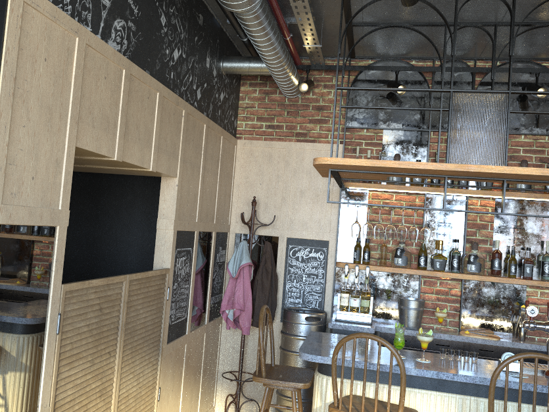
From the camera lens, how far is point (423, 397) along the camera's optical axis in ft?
11.6

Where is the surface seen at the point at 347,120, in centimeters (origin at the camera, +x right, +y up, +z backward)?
(66, 78, -530)

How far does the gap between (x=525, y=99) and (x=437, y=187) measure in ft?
3.47

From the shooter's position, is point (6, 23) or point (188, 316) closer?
point (6, 23)

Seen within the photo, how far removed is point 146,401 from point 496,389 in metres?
2.09

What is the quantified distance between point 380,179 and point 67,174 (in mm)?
2492

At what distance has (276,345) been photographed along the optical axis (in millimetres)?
5287

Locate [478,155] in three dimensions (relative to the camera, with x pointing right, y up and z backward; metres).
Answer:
(1.27, 0.32, -3.72)

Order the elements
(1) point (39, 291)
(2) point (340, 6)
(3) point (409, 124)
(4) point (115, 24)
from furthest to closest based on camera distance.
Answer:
(3) point (409, 124) > (2) point (340, 6) > (4) point (115, 24) > (1) point (39, 291)

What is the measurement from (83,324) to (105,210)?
2.44m

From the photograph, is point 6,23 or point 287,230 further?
point 287,230

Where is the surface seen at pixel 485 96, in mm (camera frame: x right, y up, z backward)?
(1324, 691, -3735)

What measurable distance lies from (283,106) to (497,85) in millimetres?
1856

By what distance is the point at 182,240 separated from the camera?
13.3ft

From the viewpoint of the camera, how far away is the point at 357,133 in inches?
208

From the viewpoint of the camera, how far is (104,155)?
2793 mm

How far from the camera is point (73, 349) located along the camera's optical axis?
2.64 metres

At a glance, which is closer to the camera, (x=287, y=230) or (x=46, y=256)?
(x=46, y=256)

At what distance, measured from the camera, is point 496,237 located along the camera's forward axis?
5.05m

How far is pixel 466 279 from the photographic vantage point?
4899mm

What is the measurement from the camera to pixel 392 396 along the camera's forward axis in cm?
355

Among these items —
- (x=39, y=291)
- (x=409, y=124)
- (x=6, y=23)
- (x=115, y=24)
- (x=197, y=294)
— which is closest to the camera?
(x=6, y=23)

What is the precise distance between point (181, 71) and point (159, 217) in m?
0.99
